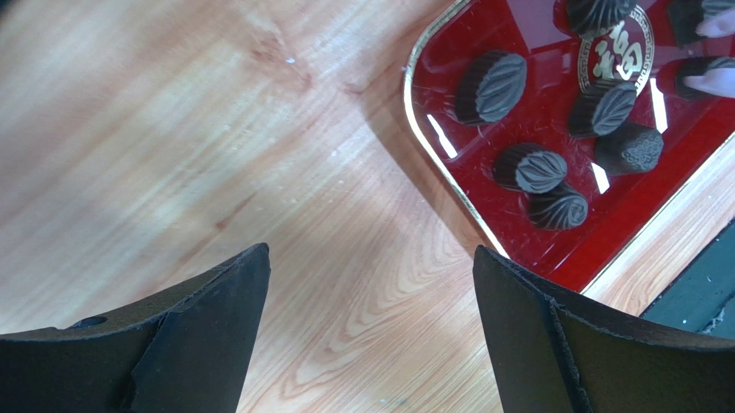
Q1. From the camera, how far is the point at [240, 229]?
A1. ~15.2 cm

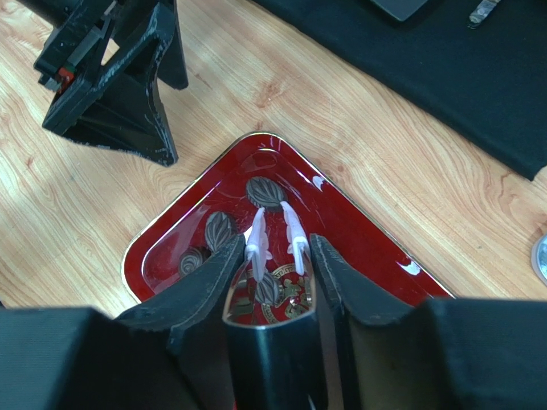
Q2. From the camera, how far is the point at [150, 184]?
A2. ~31.3 cm

